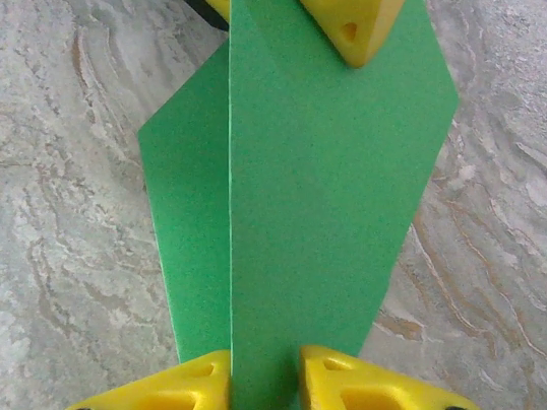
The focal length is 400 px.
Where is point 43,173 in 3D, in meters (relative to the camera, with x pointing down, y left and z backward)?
(-0.010, 0.070, -0.118)

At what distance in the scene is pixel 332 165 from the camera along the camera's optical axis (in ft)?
0.356

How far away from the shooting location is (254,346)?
0.083 m

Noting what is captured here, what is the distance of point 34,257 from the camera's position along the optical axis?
4.22 inches

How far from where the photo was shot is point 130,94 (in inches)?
5.41

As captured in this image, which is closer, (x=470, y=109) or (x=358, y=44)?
(x=358, y=44)

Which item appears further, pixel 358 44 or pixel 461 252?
pixel 461 252

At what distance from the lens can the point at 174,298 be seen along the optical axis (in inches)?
4.33

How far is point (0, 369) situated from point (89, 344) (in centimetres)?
2.1

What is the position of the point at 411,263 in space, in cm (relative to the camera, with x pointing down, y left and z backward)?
(2.0, -4.6, -13.3)

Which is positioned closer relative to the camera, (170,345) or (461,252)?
(170,345)

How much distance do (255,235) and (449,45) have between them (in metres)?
0.157

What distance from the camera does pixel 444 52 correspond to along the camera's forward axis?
186mm

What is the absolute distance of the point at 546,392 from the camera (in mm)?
123

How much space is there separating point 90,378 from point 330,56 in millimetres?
104

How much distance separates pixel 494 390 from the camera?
12.0 cm

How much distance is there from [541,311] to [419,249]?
4.7cm

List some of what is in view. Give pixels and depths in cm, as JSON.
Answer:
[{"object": "paper", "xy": [315, 197], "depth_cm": 10.3}]
